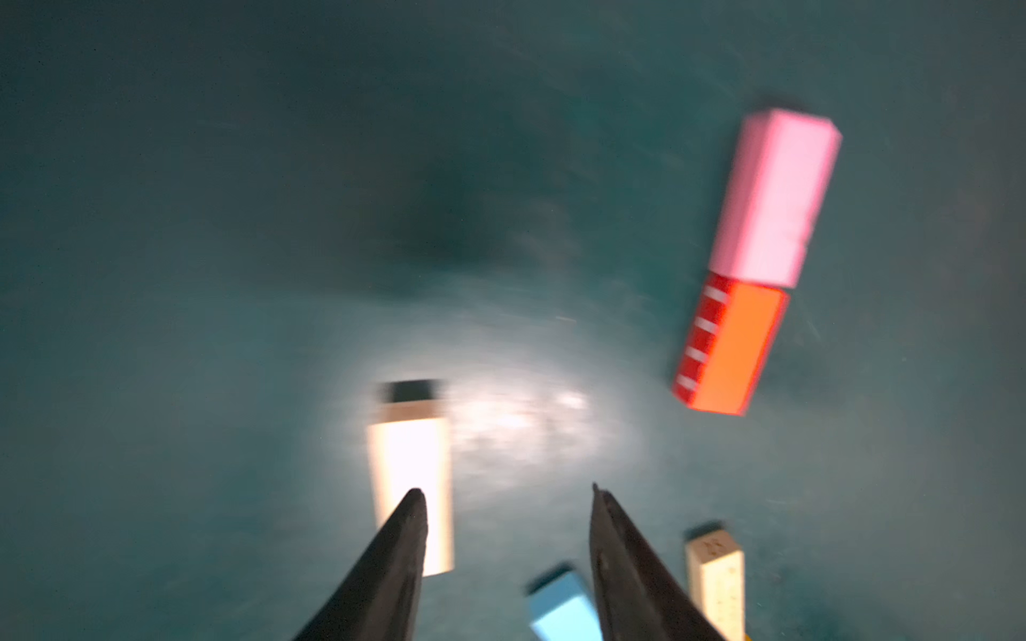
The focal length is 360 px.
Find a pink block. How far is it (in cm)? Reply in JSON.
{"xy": [789, 143], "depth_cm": 13.4}
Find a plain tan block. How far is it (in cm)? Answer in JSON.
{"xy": [714, 553], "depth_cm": 19.3}
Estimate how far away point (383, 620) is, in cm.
6.6
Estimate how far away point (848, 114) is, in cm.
15.1
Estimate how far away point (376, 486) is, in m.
0.16
